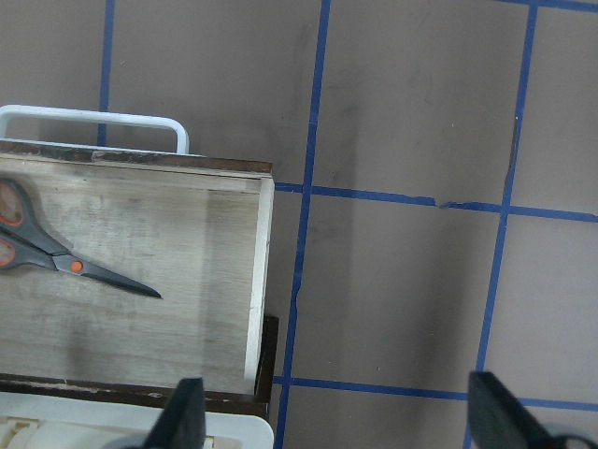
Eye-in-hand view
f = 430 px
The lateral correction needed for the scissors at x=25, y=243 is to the left.
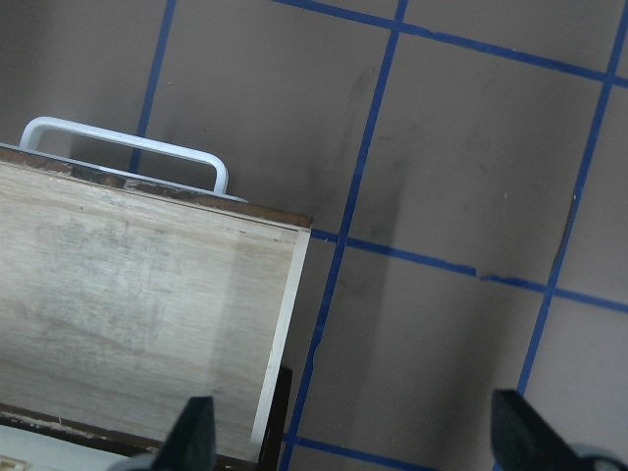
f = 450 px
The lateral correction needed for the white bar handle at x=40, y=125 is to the left.
